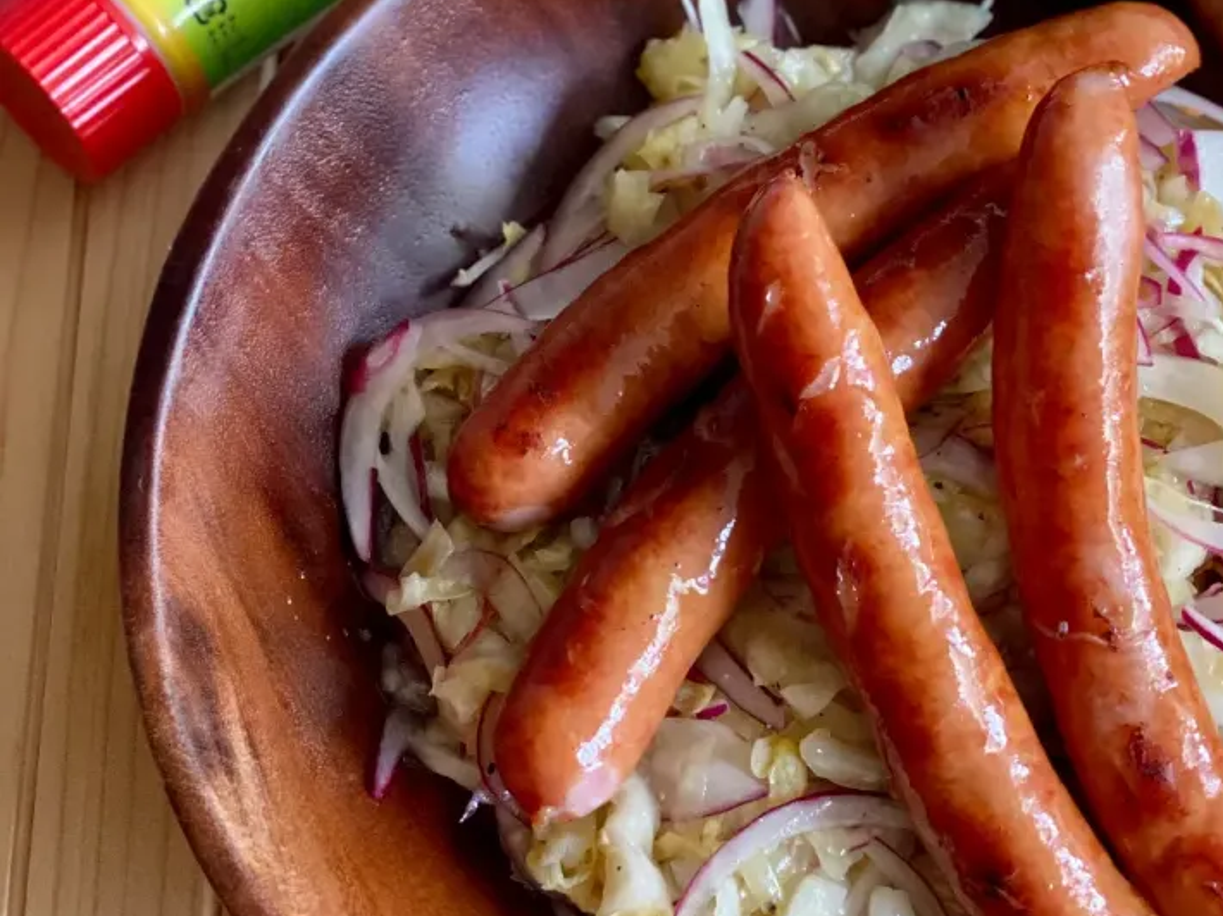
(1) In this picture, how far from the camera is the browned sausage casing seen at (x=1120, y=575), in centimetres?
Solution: 47.1 centimetres
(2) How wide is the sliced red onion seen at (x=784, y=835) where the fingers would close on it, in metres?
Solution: 0.006 metres
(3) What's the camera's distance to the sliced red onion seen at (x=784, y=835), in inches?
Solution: 19.4 inches
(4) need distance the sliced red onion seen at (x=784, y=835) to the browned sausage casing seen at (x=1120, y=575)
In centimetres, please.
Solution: 6.9 centimetres
